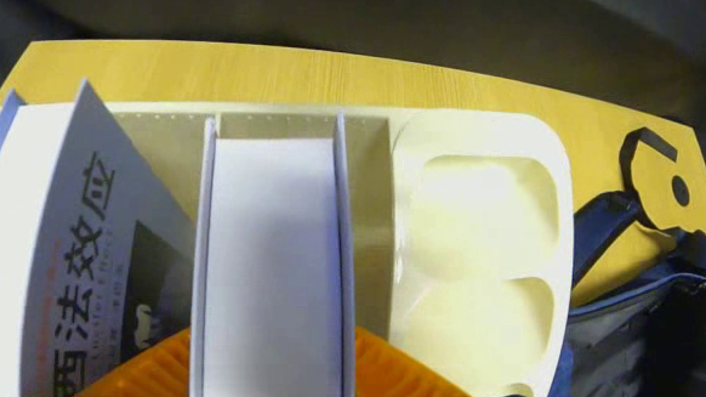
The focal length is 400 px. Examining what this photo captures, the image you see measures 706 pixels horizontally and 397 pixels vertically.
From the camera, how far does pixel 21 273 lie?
70mm

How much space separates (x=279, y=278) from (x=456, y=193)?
11.4 cm

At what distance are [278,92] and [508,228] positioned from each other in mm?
299

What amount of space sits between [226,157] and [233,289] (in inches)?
1.77

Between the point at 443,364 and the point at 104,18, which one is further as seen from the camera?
the point at 104,18

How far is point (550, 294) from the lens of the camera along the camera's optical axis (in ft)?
0.581

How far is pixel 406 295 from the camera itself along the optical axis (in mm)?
169

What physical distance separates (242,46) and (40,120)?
0.364 metres

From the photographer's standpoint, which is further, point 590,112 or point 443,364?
point 590,112

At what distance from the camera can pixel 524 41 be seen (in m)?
0.377

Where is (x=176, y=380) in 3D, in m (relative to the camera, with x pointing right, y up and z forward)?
(-0.046, -0.060, 0.089)

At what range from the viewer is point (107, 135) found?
111mm

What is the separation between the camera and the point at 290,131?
169 mm

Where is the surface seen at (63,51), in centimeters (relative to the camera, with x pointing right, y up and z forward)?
(-36.9, 21.7, 36.1)

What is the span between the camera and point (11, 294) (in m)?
0.067

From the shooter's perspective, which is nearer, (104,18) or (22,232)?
(22,232)

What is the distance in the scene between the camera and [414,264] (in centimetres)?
17.2
